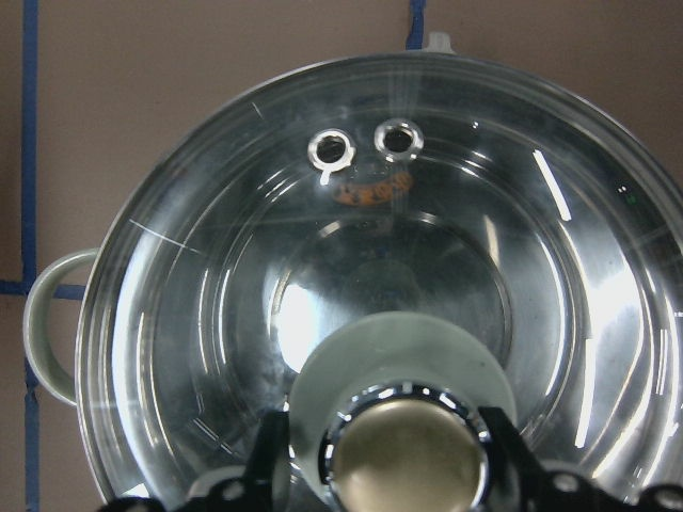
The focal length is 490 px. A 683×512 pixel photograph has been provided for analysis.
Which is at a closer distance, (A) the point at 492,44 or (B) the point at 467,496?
(B) the point at 467,496

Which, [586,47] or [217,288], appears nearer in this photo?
[217,288]

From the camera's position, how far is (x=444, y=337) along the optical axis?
15.3 centimetres

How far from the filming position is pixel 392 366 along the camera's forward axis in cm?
14.7

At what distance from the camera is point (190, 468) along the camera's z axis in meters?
0.208

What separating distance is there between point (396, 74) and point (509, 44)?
0.493ft

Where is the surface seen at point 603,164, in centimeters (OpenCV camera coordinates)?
(9.3, -3.2, 18.0)

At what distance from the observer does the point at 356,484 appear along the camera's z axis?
0.128 m

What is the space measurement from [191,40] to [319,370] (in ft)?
0.806

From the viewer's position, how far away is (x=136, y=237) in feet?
0.629

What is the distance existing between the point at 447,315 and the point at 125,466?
157mm

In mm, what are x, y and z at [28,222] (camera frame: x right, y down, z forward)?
(-210, -20, 323)

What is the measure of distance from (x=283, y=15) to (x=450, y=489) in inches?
11.05

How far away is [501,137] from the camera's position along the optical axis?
195 millimetres

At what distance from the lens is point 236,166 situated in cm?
21.0

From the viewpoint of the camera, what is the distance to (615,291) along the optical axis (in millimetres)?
203

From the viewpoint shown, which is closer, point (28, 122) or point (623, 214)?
point (623, 214)
